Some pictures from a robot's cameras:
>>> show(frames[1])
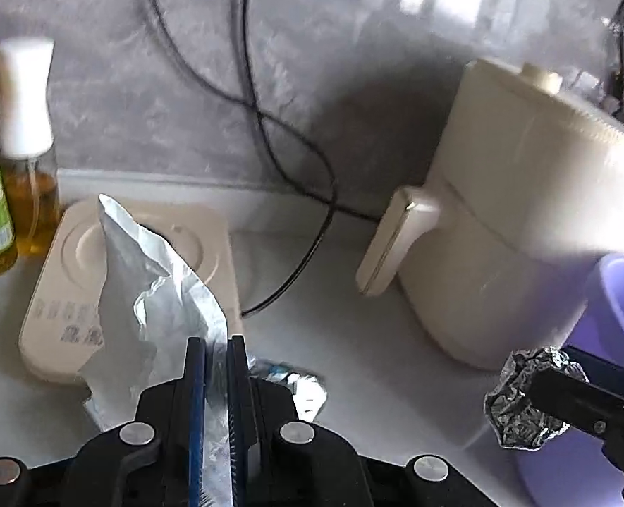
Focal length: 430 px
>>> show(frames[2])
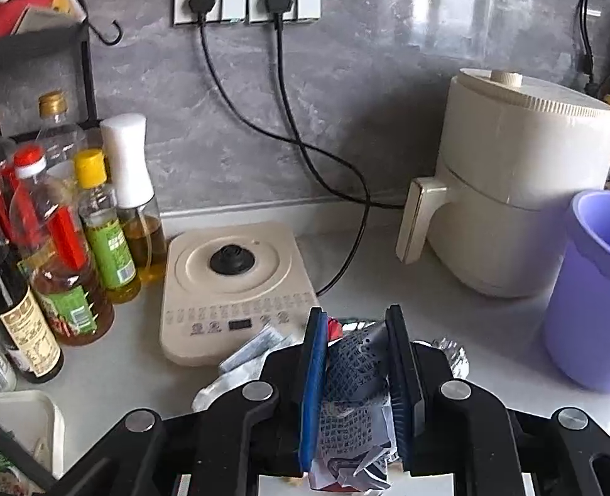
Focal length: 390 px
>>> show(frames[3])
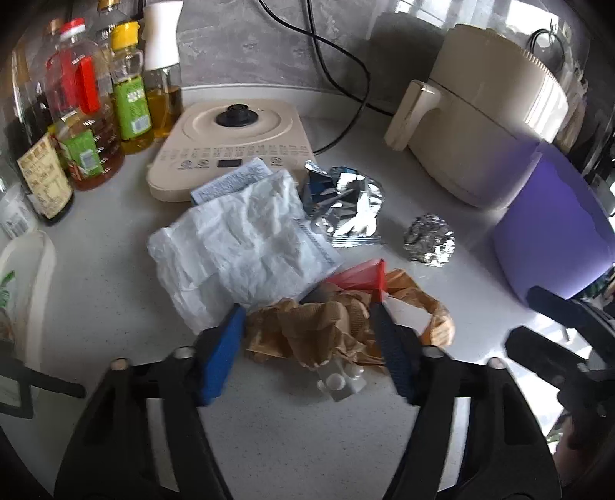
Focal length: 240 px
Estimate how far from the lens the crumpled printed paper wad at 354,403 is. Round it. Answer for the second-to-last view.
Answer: roughly 4 inches
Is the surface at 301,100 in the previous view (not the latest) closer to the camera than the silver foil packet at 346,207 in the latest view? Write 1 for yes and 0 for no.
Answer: 0
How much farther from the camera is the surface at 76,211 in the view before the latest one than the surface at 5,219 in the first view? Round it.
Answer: 2 inches
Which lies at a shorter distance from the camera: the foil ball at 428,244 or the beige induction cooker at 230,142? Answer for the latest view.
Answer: the foil ball
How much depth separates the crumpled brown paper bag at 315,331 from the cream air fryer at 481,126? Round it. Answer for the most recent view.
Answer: roughly 4 inches
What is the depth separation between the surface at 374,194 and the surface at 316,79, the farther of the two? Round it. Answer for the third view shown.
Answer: roughly 5 inches
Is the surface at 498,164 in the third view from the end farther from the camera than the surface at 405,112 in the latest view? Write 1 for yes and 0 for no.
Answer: 1
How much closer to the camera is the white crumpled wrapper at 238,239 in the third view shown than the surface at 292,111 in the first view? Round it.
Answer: 11 inches
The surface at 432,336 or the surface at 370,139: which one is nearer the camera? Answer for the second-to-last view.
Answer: the surface at 432,336
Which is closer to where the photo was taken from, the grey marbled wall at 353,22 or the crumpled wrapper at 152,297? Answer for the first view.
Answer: the crumpled wrapper
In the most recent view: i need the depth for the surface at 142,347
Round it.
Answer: roughly 5 inches
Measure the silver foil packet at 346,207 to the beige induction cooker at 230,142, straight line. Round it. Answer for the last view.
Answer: roughly 6 inches
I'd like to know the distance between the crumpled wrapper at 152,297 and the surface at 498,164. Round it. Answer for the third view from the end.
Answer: roughly 12 inches
